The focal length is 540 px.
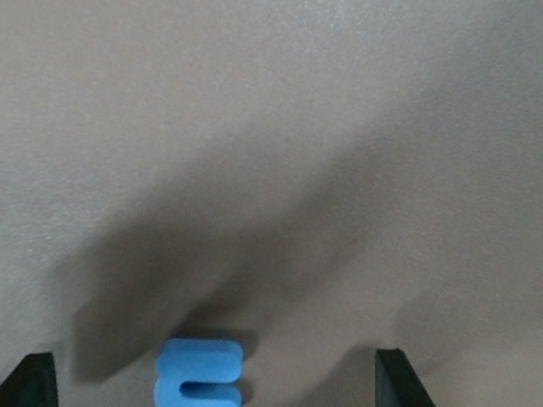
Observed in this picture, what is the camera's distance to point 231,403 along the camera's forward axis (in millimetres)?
156

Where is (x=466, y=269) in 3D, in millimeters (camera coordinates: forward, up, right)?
(156, -18, 55)

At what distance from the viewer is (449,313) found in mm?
159

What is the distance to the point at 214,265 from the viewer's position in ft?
0.508

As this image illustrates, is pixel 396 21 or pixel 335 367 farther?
pixel 335 367

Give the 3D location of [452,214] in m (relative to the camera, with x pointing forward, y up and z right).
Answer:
(0.153, -0.003, 0.050)

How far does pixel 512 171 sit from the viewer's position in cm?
15.0

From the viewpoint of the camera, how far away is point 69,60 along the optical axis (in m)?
0.142

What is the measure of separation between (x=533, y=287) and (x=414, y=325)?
0.035 metres

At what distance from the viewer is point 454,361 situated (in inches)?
6.38

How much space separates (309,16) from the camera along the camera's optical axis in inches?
5.53

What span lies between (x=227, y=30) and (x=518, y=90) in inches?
3.14

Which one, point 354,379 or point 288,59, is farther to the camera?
point 354,379

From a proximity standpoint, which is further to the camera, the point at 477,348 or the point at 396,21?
the point at 477,348

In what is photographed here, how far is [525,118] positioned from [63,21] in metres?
0.127

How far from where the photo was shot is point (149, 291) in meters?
0.156

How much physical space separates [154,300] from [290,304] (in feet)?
0.128

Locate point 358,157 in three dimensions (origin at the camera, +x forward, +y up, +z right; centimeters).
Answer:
(14.9, 1.3, 2.4)

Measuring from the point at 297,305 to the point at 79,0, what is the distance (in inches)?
4.07

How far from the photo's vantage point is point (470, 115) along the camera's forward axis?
0.147m

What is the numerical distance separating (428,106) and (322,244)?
47 millimetres
